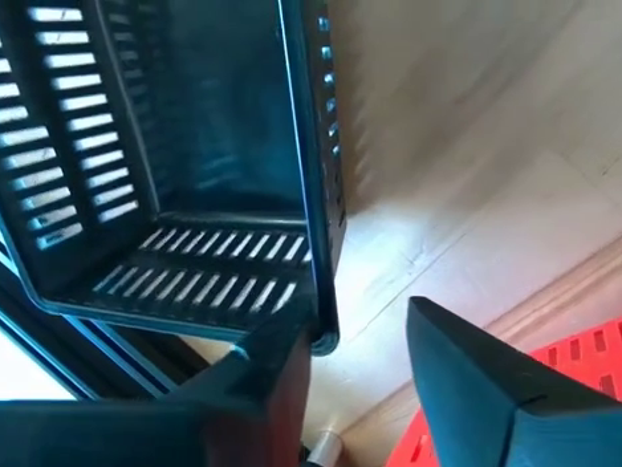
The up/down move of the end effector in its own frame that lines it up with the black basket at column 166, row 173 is 0.9 inches up.
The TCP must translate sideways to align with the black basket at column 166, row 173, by 2.9 inches to the left.
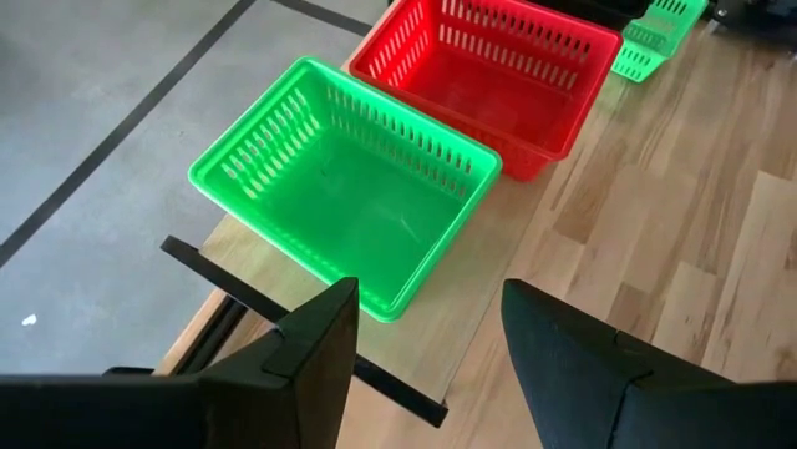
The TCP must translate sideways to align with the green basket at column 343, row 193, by 2.1 inches to the left.
